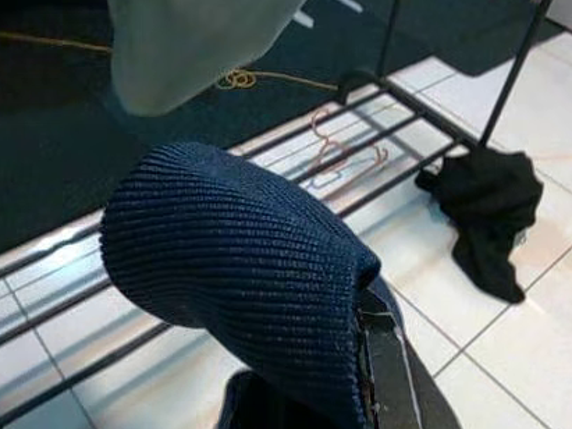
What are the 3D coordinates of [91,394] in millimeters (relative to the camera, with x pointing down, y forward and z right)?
(274, 859, -296)

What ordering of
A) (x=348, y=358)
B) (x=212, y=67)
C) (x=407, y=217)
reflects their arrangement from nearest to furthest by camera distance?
(x=348, y=358)
(x=212, y=67)
(x=407, y=217)

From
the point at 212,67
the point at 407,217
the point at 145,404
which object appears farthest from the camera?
the point at 407,217

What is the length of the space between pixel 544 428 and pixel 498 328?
0.187m

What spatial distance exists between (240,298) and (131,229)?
0.075ft

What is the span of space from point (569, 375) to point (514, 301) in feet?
0.526

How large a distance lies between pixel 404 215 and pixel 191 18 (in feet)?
2.836

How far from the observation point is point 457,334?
101.7 cm

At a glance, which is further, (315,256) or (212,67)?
(212,67)

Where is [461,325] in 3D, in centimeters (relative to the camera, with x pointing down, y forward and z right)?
(20.4, 103.4, 32.4)

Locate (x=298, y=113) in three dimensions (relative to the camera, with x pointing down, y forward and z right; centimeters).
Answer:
(-24.6, 135.7, 3.1)

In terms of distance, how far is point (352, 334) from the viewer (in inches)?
2.62

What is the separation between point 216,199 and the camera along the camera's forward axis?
0.076m

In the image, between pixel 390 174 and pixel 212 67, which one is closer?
pixel 212 67

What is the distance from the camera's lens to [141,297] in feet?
0.299

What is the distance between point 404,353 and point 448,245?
1126 millimetres

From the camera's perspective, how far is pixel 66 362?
2.887 ft

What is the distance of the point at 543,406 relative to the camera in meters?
0.946

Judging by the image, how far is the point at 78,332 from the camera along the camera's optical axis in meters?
0.917

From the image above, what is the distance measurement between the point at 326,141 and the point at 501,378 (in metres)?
0.631

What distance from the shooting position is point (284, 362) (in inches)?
2.68

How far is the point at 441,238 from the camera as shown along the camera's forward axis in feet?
3.828
